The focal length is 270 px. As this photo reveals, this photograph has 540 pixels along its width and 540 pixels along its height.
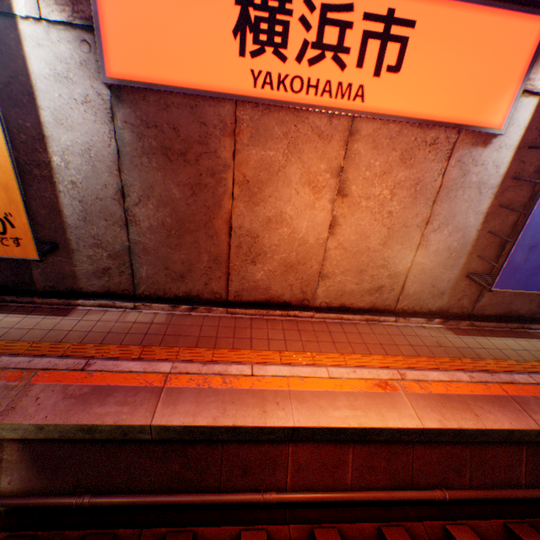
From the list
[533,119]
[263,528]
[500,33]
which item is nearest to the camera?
[263,528]

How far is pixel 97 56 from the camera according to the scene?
4117mm

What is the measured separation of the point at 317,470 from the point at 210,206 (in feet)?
15.9

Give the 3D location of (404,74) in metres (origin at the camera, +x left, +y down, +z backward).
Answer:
(-2.16, -3.13, -4.32)

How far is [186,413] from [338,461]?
97.5 inches

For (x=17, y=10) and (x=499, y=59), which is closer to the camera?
(x=17, y=10)

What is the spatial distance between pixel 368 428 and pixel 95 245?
5.89 metres

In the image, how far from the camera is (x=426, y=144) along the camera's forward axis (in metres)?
4.96

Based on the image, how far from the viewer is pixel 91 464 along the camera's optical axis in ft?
12.6

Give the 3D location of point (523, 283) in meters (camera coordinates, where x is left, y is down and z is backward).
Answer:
(-5.26, 0.27, -5.61)

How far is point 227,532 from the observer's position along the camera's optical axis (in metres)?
3.71

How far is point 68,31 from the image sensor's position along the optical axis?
397cm

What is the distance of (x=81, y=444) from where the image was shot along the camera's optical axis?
3.85 m

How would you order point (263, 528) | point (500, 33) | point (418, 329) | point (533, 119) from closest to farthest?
point (263, 528)
point (500, 33)
point (533, 119)
point (418, 329)

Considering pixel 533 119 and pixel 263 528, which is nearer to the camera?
pixel 263 528

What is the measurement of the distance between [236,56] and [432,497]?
737 centimetres

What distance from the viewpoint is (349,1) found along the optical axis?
3893 mm

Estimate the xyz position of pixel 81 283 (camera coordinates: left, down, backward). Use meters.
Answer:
(4.01, 0.28, -5.75)

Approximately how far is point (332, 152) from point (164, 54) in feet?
9.98

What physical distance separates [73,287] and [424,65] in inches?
304

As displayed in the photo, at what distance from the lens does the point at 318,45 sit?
409 centimetres

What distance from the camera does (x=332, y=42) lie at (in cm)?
409

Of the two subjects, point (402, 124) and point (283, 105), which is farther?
point (402, 124)
